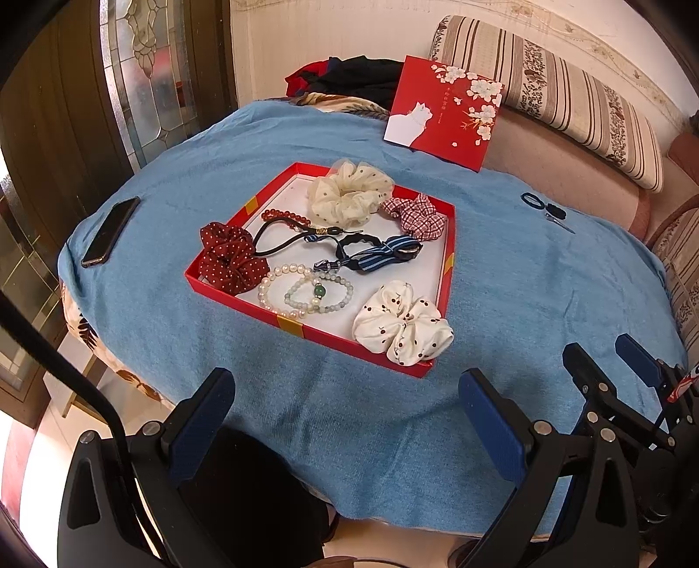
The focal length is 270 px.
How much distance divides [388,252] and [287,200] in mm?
177

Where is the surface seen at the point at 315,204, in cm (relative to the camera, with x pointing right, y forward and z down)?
(-4.1, 33.0, -11.6)

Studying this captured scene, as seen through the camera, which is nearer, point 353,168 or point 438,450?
point 438,450

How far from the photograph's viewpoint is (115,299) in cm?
25.6

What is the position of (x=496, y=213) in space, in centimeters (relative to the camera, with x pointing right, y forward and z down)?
(25.8, 40.2, -14.2)

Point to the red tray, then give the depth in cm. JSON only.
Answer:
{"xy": [448, 262], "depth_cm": 29.3}

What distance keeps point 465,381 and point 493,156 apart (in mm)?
671

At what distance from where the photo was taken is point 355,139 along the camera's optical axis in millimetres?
534

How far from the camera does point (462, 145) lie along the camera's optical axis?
0.486m

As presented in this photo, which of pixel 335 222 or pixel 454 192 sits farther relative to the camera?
pixel 454 192

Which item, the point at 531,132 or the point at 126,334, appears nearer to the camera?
the point at 126,334

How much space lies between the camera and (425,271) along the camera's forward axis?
30.4cm

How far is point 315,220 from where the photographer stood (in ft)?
1.099

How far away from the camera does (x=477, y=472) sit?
6.93 inches

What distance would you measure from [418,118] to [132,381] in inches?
31.57

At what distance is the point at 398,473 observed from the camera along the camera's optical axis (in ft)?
0.598

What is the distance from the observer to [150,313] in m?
0.248

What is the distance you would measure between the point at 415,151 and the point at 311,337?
1.627 feet
